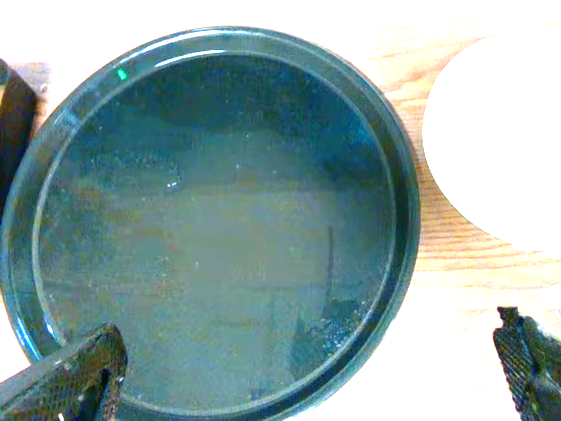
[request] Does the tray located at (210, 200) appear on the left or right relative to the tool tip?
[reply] left
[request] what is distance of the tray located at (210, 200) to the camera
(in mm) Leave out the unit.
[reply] 334
